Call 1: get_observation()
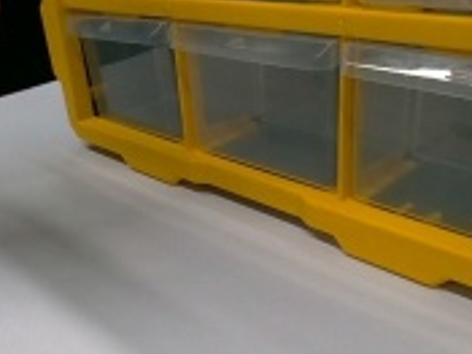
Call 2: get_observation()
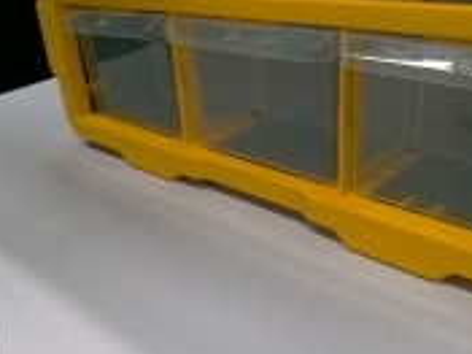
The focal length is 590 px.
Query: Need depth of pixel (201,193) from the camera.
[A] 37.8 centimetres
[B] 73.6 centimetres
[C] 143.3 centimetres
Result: A
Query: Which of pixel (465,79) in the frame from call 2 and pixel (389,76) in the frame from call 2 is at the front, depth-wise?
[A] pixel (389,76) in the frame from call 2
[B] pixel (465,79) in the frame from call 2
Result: B
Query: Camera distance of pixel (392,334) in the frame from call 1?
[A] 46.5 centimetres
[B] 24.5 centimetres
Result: B
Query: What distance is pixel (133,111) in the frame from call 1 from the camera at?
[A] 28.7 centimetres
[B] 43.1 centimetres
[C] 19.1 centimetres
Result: B
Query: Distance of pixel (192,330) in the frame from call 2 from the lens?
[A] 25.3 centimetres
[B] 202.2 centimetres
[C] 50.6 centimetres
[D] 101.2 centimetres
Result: A
